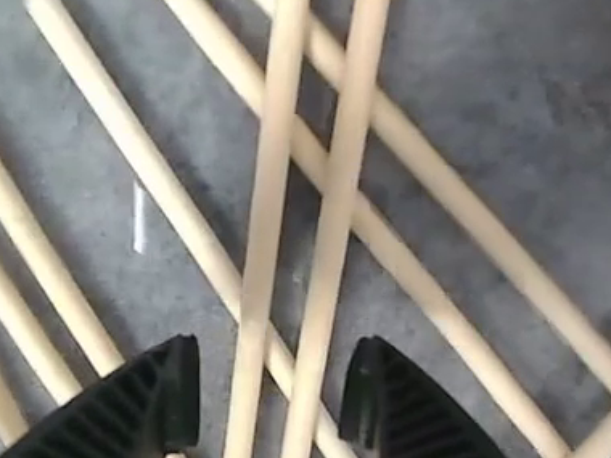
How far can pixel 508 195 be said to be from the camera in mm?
140

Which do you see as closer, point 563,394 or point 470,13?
point 470,13

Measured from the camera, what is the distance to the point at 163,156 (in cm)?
13.5

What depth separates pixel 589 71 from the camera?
0.440 feet

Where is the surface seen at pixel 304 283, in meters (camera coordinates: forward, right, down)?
(0.144, 0.000, 0.011)

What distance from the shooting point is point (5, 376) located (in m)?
0.149

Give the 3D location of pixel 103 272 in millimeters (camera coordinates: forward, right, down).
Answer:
(142, -40, 9)

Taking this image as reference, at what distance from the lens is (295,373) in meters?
0.145

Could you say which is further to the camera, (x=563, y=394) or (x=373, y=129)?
(x=563, y=394)

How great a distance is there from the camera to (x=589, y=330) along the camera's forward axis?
0.477ft

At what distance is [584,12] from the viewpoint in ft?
0.430

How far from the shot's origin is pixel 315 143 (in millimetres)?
134

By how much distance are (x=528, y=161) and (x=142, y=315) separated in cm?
8.1

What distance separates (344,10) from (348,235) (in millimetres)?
40

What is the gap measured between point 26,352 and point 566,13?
0.391 feet

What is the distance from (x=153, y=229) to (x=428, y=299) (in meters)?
0.055

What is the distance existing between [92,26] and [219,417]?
0.083 meters

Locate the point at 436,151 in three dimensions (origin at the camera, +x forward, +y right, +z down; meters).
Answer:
(0.137, 0.024, -0.014)

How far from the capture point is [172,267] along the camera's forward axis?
14.2cm
